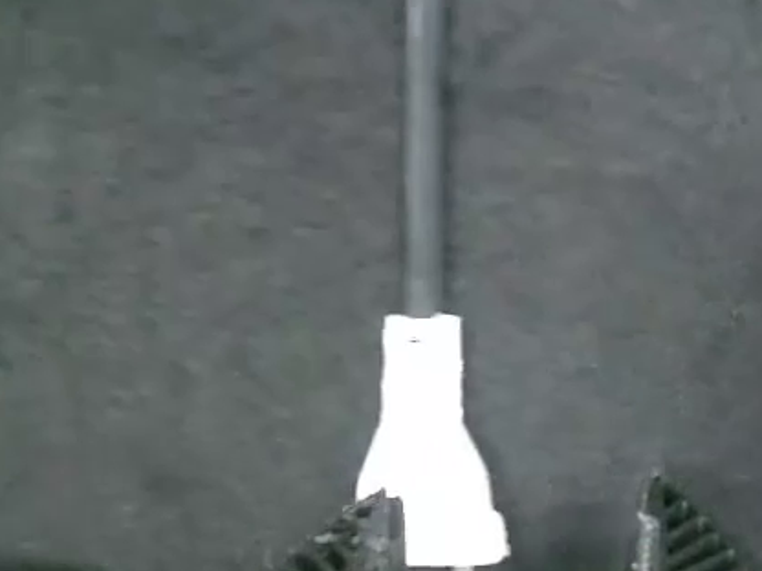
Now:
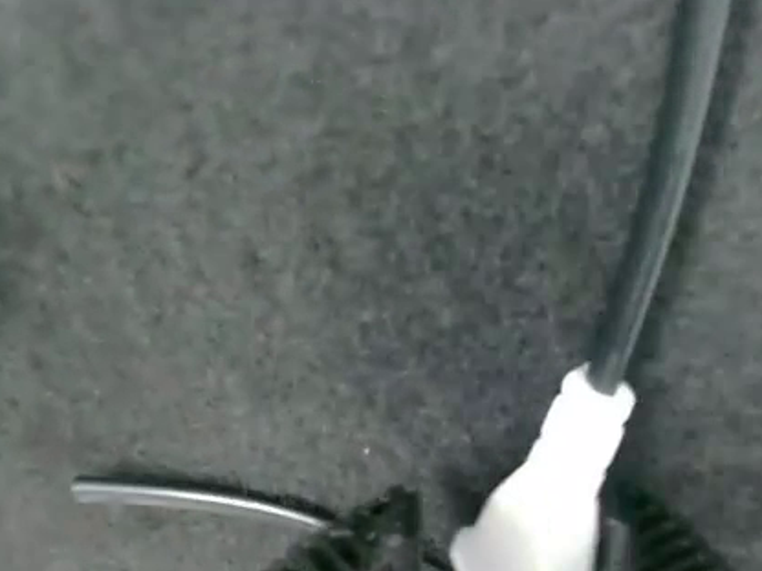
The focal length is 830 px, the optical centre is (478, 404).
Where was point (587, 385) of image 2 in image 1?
moved
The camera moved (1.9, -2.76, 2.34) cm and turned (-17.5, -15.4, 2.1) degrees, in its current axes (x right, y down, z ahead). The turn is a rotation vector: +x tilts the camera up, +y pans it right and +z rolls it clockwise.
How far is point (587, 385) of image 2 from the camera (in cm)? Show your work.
In image 1: it moved, so can't triangulate
Estimated depth ≈ 10.8 cm
